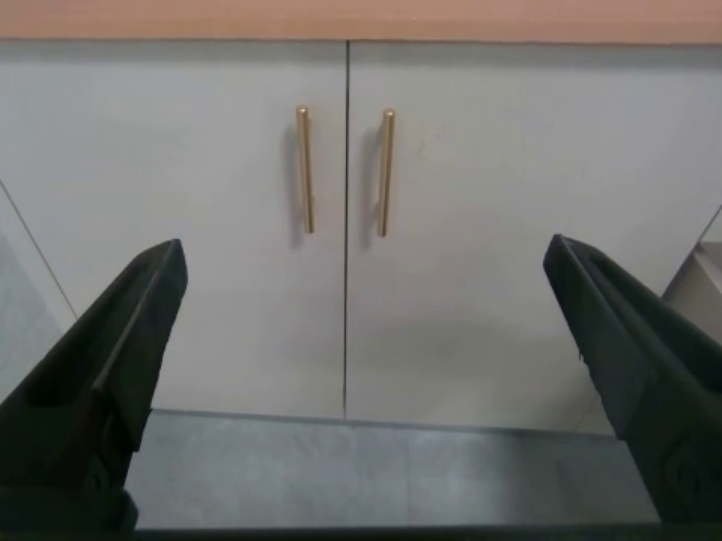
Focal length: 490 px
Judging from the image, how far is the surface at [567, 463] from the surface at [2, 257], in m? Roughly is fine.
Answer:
approx. 0.98 meters
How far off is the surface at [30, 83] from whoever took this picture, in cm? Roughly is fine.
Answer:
approx. 44 centimeters
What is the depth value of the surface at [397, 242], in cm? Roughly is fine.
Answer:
approx. 57 centimeters
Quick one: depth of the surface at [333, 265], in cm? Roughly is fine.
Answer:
approx. 60 centimeters
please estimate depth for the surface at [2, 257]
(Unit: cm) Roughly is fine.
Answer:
approx. 57 centimeters
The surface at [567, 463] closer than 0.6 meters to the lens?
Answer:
no
